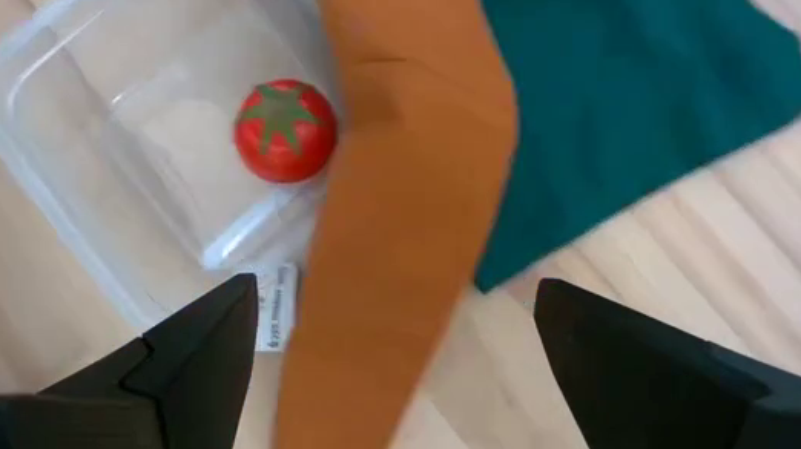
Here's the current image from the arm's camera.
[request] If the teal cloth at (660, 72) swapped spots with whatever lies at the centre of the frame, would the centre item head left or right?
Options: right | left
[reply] right
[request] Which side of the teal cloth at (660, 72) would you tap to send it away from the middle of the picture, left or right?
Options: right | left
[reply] left
